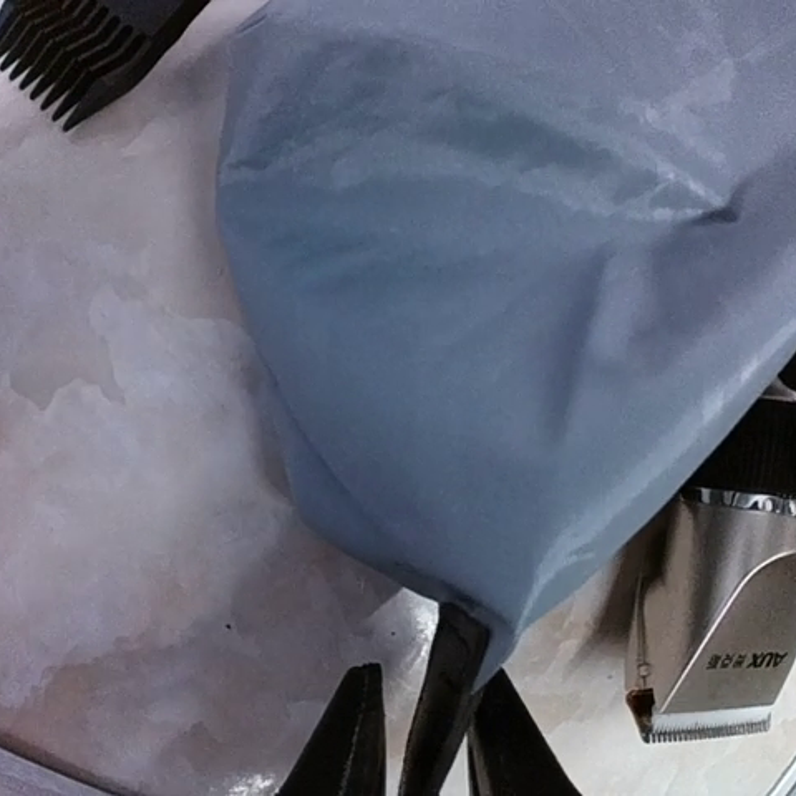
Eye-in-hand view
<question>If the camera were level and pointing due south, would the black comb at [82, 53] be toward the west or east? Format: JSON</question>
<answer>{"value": "east"}</answer>
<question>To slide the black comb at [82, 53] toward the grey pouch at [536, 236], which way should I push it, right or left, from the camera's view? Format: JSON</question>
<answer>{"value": "right"}</answer>
